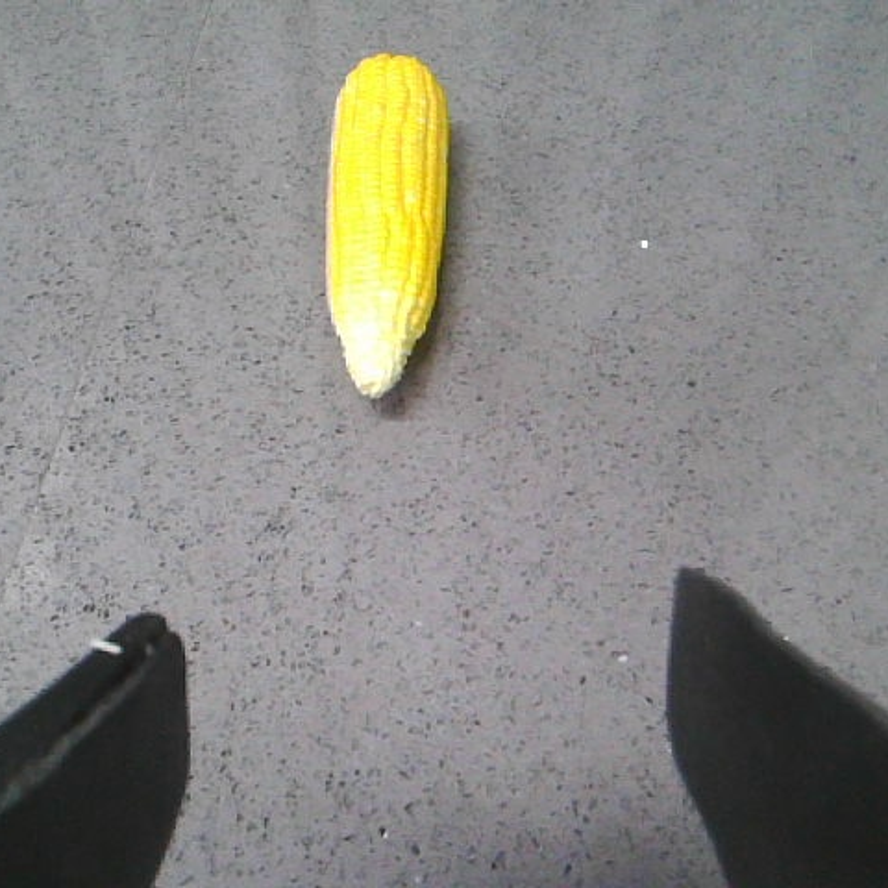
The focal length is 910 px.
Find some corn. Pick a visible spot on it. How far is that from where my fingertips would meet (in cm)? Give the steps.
Where the fingertips would meet: pixel (439, 672), depth: about 11.7 cm
Corn: pixel (391, 134), depth: about 37.6 cm
Ahead = object depth - fingertip depth = 37.6 - 11.7 = 25.9 cm
Right of the fingertips: about -1.3 cm
Down from the fingertips: about -15.1 cm
Distance = sqrt(ahead^2 + right^2 + down^2) = sqrt(25.9^2 + (-1.3)^2 + (-15.1)^2) = 30.0 cm
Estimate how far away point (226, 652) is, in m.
0.286
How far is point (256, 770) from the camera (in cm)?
26.5
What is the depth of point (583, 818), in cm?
25.8
